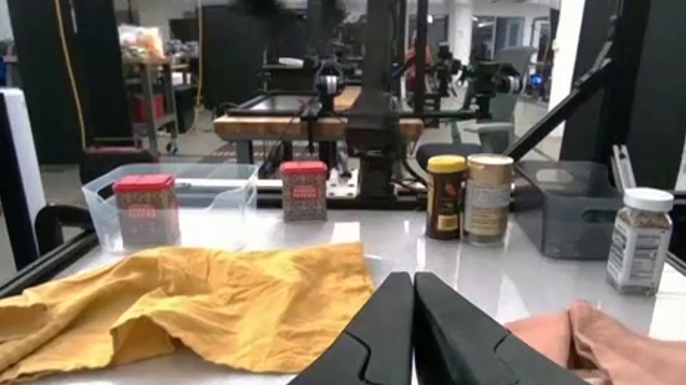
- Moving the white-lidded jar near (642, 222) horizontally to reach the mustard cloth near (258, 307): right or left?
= left
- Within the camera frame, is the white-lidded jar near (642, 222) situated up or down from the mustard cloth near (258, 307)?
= up
